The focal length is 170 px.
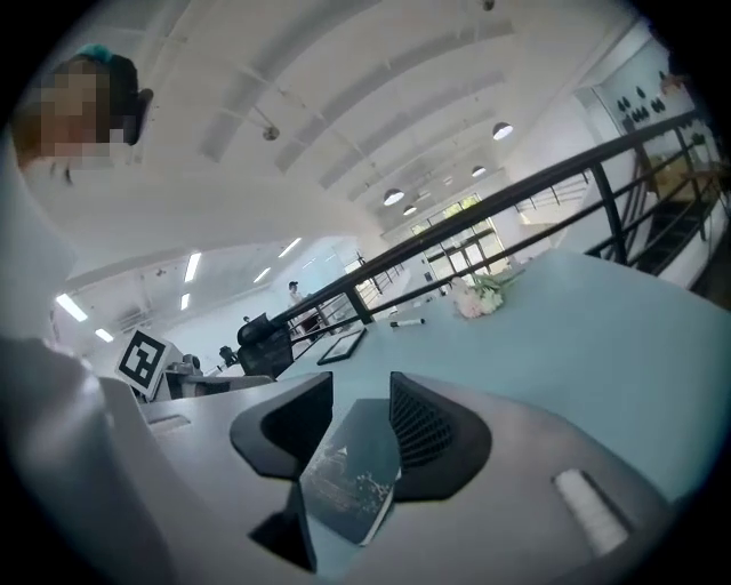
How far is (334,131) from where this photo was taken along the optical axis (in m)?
2.690

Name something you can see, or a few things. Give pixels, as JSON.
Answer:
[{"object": "notebook", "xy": [348, 480]}]

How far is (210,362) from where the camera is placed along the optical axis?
4.221m

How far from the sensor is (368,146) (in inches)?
136.18

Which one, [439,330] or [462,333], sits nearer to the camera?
[462,333]

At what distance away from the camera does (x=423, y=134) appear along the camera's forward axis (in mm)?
3443

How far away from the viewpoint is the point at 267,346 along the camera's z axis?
112.1 cm

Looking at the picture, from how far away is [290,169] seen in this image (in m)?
3.091

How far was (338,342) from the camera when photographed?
0.737 m

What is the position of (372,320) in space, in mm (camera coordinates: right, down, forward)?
(49, 173, 915)

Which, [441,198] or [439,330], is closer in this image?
[439,330]

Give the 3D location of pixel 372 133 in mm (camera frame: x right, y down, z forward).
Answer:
(206, -3500, 3096)

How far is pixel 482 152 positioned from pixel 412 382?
7.111m

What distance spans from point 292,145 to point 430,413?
3.858 meters

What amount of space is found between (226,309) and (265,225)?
4575 mm

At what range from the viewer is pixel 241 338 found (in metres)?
1.119

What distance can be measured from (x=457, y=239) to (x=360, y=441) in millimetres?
7190

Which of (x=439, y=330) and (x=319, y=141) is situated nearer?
(x=439, y=330)
